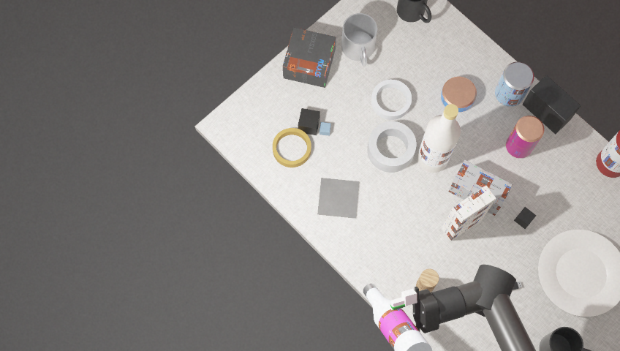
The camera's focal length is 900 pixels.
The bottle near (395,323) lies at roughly 1.71 m from the camera.
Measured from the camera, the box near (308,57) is 2.19 m away.
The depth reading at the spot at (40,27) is 3.11 m.
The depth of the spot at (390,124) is 2.16 m.
